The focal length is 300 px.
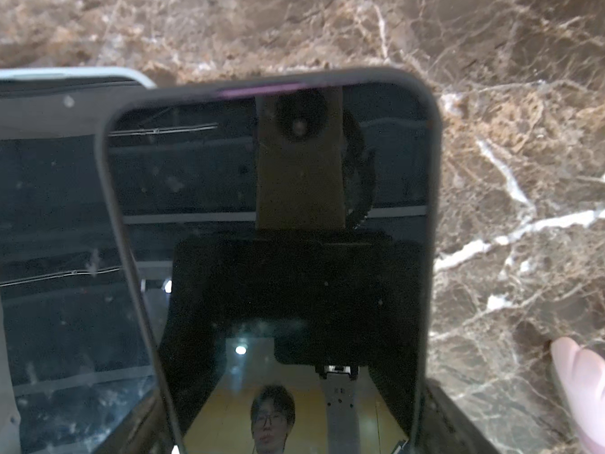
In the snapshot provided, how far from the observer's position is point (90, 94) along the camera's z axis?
0.304ft

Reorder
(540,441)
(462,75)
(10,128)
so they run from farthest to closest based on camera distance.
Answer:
1. (540,441)
2. (462,75)
3. (10,128)

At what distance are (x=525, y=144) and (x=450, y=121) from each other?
3.5 cm

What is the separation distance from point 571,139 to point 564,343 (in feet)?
0.261

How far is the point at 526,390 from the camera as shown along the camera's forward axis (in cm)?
13.8

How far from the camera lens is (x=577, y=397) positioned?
123 millimetres

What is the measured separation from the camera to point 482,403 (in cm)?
13.6

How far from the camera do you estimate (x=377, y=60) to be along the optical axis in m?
0.116

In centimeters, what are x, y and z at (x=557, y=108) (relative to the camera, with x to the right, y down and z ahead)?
(10.6, -4.6, 12.7)

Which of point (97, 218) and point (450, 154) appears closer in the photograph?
point (97, 218)

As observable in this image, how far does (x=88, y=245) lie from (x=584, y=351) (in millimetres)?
185

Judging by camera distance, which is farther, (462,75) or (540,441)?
(540,441)

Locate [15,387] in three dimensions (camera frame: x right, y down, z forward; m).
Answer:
(-0.098, 0.051, 0.101)

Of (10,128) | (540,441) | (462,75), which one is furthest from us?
(540,441)

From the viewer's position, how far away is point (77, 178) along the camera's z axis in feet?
0.313

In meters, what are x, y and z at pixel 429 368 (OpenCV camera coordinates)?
(0.054, 0.057, 0.131)

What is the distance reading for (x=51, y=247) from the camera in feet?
0.318

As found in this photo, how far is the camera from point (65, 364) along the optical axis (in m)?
0.102

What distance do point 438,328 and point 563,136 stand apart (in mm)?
92

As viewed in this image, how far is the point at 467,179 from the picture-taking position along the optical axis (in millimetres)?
125

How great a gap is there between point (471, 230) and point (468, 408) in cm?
7.4

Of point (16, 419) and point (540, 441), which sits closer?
point (16, 419)
